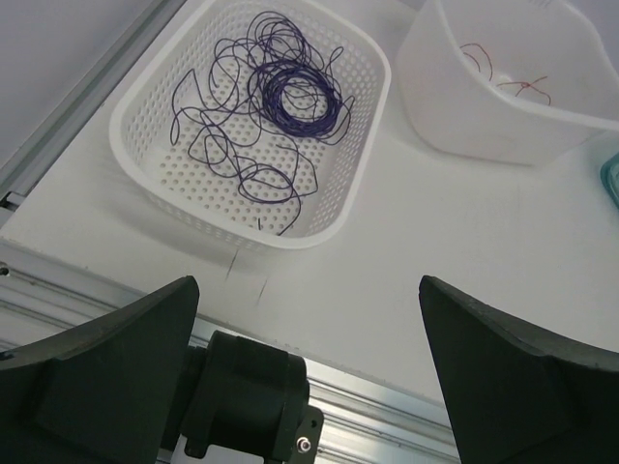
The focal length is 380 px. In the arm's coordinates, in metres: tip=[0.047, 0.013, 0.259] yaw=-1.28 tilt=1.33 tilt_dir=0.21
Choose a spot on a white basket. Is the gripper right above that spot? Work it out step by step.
White basket: at (321, 217)
Where the gripper would land: (228, 360)
Offset right in the image ≈ 0.084 m
Offset up in the image ≈ 0.150 m
Image right, in the arm's axes = (cos(yaw), sin(yaw)) = (cos(-1.28), sin(-1.28)) = (0.287, -0.958)
Image up, in the arm's axes = (-sin(yaw), cos(yaw)) = (0.958, 0.287)
Move = offset right × image right + offset up × image up = 0.084 × (0.287, -0.958) + 0.150 × (0.958, 0.287) = (0.168, -0.037) m
New position = tip + move = (0.047, 0.013) + (0.168, -0.037) = (0.215, -0.024) m
Length of the move = √(0.168² + (-0.037)²) = 0.172 m
Lined up (within 0.02 m)? 0.172 ≥ 0.02, so no
